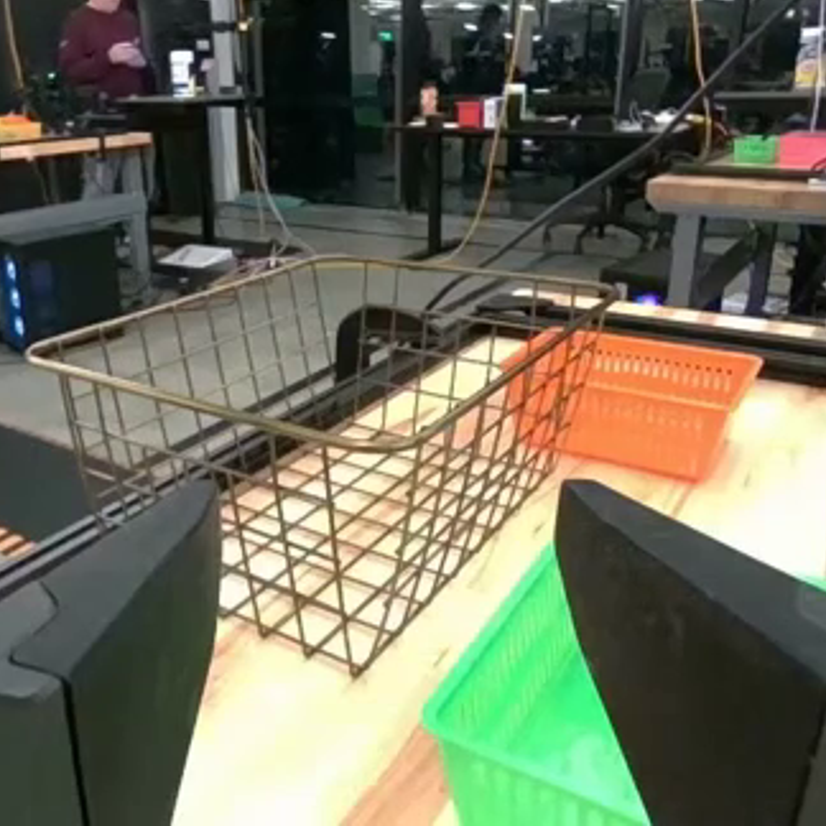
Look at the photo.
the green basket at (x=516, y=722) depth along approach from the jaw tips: 15.2 centimeters.
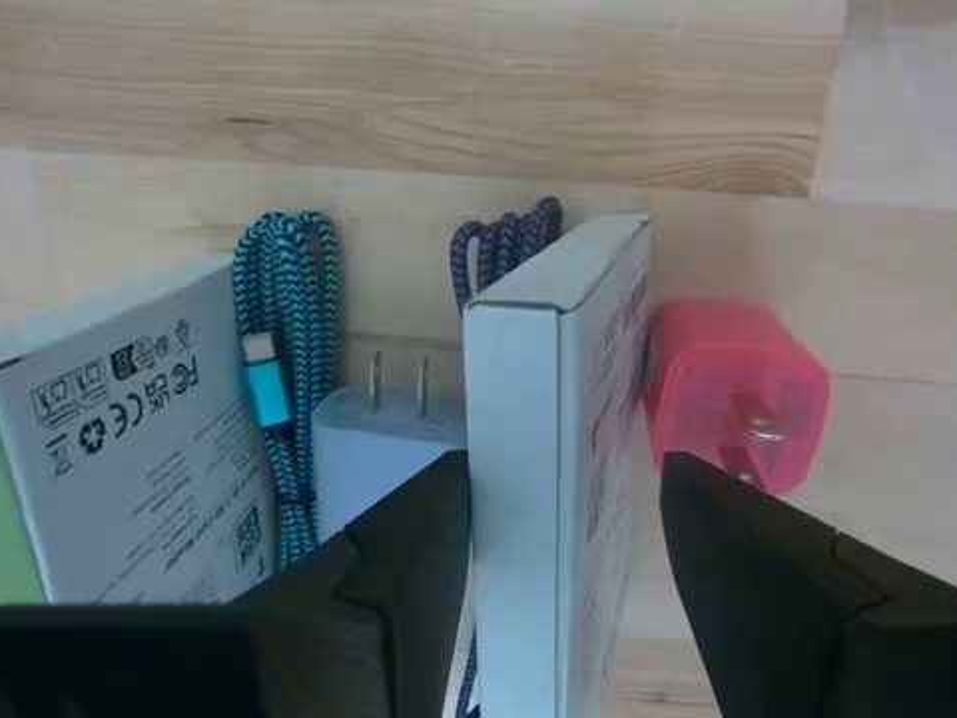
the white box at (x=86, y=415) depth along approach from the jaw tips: 1.1 centimeters.
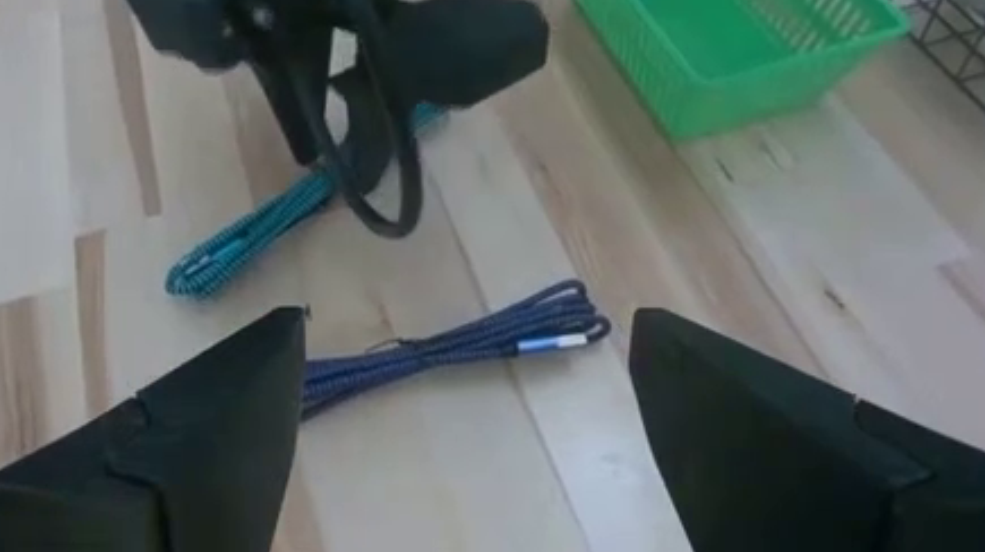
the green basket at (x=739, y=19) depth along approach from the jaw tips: 33.5 centimeters.
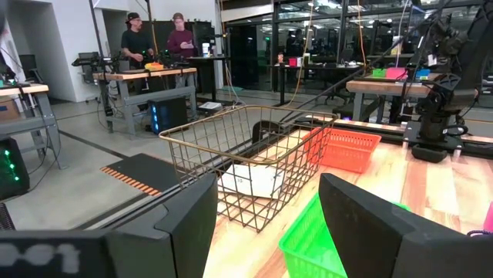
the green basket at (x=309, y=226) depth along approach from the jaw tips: 16.6 centimeters.
